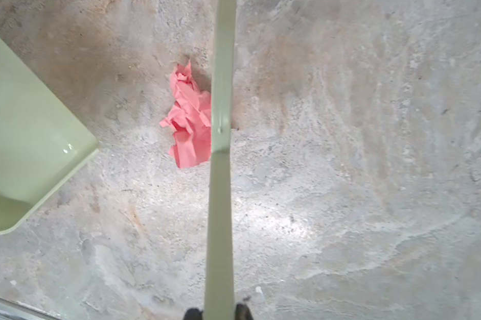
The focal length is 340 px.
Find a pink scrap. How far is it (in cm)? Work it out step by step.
Position in the image: (190, 115)
Endpoints: (185, 66), (185, 167)
Span in the image = 167 - 66 = 101 px
Real span ~ 8.0 cm
Depth = focal length * real span / span in the image = 340 * 8.0 / 101 = 26.9 cm
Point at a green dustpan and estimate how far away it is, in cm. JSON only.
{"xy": [6, 143], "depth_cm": 26.4}
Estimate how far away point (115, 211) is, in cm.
33.1
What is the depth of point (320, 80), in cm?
25.9
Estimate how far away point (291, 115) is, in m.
0.270
